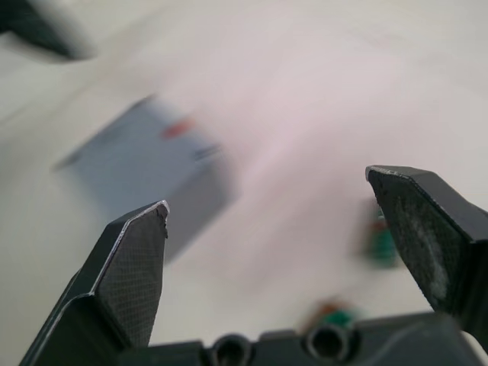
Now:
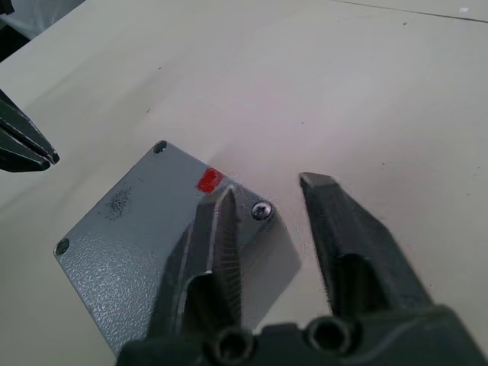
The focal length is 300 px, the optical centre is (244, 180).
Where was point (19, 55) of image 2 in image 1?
out of view
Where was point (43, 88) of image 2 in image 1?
hidden
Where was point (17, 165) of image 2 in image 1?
moved
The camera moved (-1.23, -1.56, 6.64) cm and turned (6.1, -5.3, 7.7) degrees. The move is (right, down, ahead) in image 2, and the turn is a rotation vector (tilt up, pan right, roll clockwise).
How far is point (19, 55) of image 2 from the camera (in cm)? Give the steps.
Match in image 1: out of view, so can't triangulate
Depth by eye: about 40.1 cm
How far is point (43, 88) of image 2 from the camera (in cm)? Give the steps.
Match in image 1: hidden, so can't triangulate
Depth by eye: about 32.7 cm
